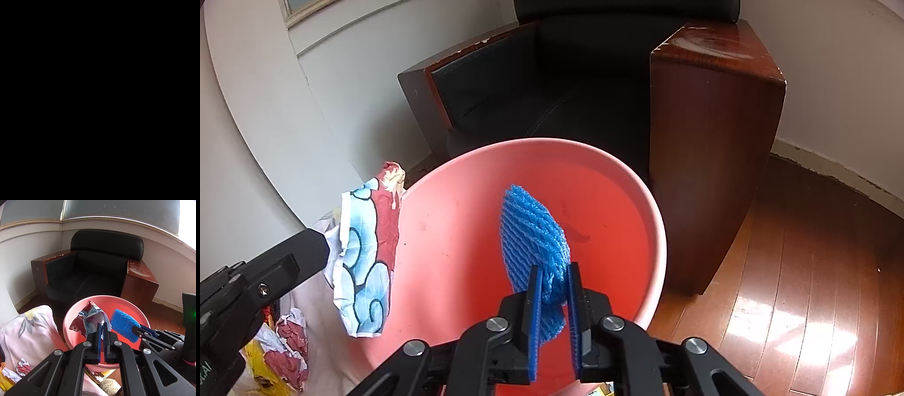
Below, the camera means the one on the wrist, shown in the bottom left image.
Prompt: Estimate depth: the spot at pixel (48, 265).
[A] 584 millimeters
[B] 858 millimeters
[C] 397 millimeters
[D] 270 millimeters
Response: [A] 584 millimeters

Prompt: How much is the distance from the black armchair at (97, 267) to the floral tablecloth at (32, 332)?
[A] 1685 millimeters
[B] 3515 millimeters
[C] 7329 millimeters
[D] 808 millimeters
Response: [D] 808 millimeters

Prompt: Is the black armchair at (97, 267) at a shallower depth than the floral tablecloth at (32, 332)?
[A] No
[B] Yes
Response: [A] No

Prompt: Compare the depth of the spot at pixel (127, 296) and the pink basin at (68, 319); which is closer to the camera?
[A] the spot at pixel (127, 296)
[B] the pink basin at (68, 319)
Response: [B] the pink basin at (68, 319)

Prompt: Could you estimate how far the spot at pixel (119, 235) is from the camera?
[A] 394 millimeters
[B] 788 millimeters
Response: [B] 788 millimeters

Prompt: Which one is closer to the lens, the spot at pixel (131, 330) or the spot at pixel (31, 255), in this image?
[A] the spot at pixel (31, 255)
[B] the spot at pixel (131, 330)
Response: [B] the spot at pixel (131, 330)

